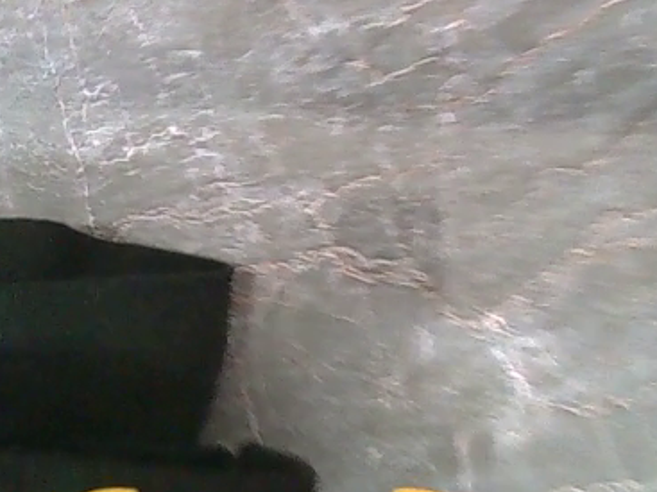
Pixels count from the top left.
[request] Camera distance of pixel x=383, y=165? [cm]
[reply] approximately 14.5 cm
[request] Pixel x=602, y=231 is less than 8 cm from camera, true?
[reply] no
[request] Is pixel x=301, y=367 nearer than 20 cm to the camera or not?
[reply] yes
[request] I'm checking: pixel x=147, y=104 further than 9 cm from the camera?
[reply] yes
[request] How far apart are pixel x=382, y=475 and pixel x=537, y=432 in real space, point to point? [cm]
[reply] approximately 3.2 cm
